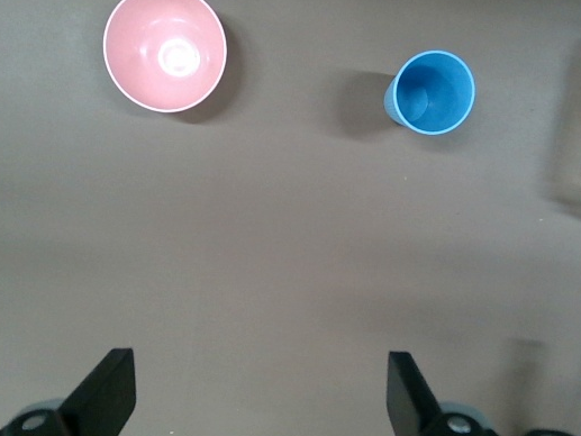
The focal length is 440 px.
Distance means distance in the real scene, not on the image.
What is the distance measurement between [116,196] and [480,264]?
1.590 ft

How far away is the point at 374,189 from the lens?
1.830ft

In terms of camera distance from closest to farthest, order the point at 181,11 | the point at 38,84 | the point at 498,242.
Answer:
the point at 181,11
the point at 38,84
the point at 498,242

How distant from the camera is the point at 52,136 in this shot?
0.540m

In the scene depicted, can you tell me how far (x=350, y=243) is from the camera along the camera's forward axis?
57.1 centimetres

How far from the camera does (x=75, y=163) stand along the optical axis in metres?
0.546

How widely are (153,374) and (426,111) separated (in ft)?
1.645

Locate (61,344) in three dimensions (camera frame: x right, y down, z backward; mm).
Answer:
(-310, 171, -592)

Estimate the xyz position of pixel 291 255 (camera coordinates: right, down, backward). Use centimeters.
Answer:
(0.2, 4.9, -57.2)

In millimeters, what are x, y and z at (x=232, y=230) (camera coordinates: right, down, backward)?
(-75, 16, -565)

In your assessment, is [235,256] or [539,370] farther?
[539,370]

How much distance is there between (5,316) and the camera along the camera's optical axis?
0.583 meters

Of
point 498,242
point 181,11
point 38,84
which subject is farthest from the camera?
point 498,242

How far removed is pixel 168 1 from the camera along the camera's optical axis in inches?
18.82

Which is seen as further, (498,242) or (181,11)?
(498,242)

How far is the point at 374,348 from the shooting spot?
600 millimetres

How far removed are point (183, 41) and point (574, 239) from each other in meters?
0.564

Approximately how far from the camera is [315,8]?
515 millimetres

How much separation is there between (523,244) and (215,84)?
44.4 cm

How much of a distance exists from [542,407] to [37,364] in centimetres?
70.6

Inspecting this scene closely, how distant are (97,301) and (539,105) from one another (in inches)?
24.74

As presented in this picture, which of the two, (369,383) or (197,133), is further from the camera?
(369,383)

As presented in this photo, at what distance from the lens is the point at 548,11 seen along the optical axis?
52.0 cm
